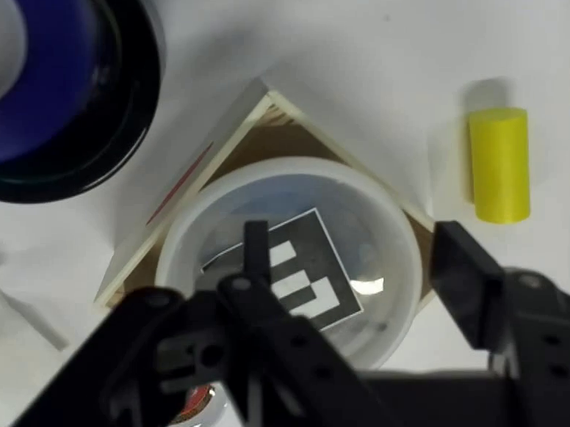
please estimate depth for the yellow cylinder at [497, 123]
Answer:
28.9 cm
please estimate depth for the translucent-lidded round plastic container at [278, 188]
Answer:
23.8 cm
